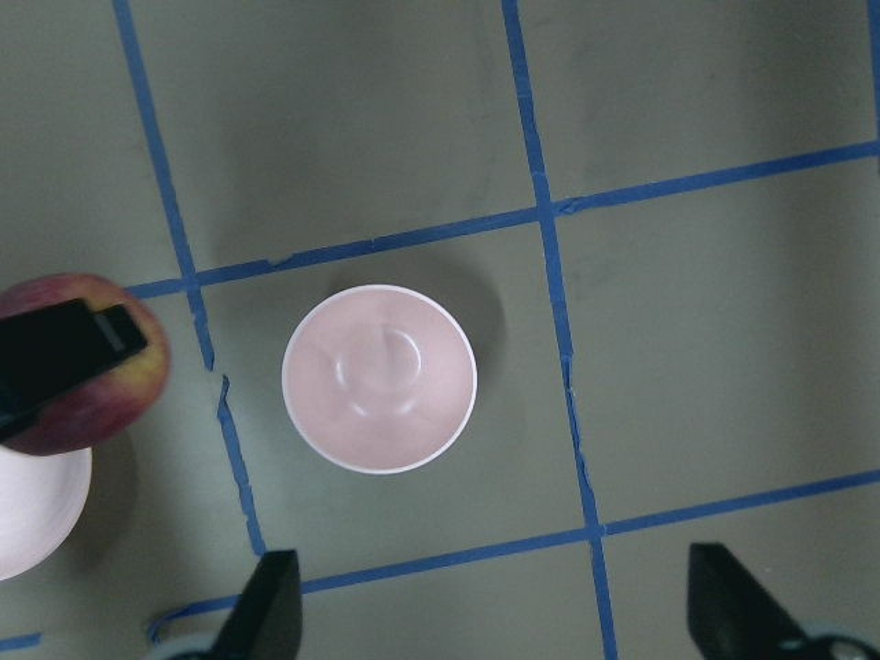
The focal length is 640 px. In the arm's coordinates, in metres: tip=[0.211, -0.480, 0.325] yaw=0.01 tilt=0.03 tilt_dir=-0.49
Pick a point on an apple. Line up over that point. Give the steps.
Apple: at (84, 418)
Where the gripper would land: (451, 361)
Offset right in the picture ≈ -0.175 m
Offset up in the picture ≈ 0.006 m, after correcting for the viewing angle (in raw pixels, the point is below the landing spot)
Picture right, in the arm's axes = (cos(yaw), sin(yaw)) = (cos(0.01), sin(0.01)) = (1.000, 0.010)
Picture up, in the arm's axes = (-sin(yaw), cos(yaw)) = (-0.010, 1.000)
Move = offset right × picture right + offset up × picture up = -0.175 × (1.000, 0.010) + 0.006 × (-0.010, 1.000) = (-0.175, 0.004) m
New position = tip + move = (0.211, -0.480) + (-0.175, 0.004) = (0.036, -0.476) m
Length of the move = √((-0.175)² + 0.004²) = 0.175 m
Lined up already (within 0.02 m)? 0.175 ≥ 0.02, so no
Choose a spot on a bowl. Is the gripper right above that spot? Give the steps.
Bowl: at (380, 365)
Where the gripper would land: (451, 361)
Offset right in the picture ≈ -0.053 m
Offset up in the picture ≈ -0.004 m
Picture right, in the arm's axes = (cos(yaw), sin(yaw)) = (cos(0.01), sin(0.01)) = (1.000, 0.010)
Picture up, in the arm's axes = (-sin(yaw), cos(yaw)) = (-0.010, 1.000)
Move = offset right × picture right + offset up × picture up = -0.053 × (1.000, 0.010) + (-0.004) × (-0.010, 1.000) = (-0.053, -0.005) m
New position = tip + move = (0.211, -0.480) + (-0.053, -0.005) = (0.158, -0.485) m
Length of the move = √((-0.053)² + (-0.005)²) = 0.053 m
Lined up (within 0.02 m)? 0.053 ≥ 0.02, so no
